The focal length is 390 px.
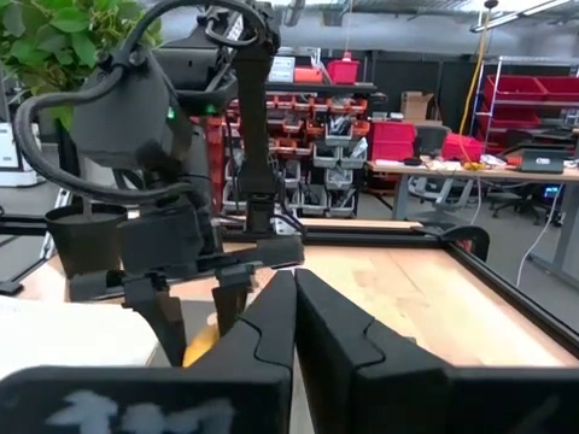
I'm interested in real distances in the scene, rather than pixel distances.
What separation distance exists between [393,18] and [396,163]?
3.06m

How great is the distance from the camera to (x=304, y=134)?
8.777 ft

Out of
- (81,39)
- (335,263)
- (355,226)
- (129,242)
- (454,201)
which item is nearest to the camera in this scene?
(129,242)

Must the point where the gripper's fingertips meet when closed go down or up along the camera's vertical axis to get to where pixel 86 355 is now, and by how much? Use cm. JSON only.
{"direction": "down", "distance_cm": 12.8}

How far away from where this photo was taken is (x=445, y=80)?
16.046ft

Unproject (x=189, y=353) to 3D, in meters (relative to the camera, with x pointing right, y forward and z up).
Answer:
(-0.078, 0.297, -0.107)

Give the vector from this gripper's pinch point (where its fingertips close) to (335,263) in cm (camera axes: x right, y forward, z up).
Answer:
(8.3, 61.4, -6.6)

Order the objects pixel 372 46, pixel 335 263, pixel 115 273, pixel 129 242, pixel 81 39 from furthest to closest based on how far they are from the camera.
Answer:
1. pixel 372 46
2. pixel 335 263
3. pixel 81 39
4. pixel 115 273
5. pixel 129 242

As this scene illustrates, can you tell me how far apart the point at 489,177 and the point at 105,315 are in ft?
8.89

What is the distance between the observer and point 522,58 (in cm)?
485.6

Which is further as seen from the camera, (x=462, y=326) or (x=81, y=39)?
(x=462, y=326)

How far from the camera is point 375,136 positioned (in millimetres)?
2771

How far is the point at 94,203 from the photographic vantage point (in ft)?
2.06

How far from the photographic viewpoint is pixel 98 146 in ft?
0.75

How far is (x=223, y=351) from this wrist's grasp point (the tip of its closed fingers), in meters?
0.05

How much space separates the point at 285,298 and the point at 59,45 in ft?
1.61

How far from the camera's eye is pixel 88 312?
1.533 ft

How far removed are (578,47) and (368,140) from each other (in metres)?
4.00

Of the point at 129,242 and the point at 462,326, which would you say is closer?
the point at 129,242

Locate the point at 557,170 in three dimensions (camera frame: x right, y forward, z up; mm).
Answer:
(1817, 2808, 316)

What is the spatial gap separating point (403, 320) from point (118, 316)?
1.234 ft

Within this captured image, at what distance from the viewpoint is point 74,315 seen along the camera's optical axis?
462 millimetres

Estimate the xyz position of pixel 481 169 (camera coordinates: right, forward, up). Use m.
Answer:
(1.287, 2.739, 0.321)

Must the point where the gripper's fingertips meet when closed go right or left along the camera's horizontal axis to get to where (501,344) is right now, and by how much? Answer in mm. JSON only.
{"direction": "right", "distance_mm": 262}

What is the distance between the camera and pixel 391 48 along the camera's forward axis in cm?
491.9

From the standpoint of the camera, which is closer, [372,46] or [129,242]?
[129,242]

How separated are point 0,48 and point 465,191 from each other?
12.632 ft
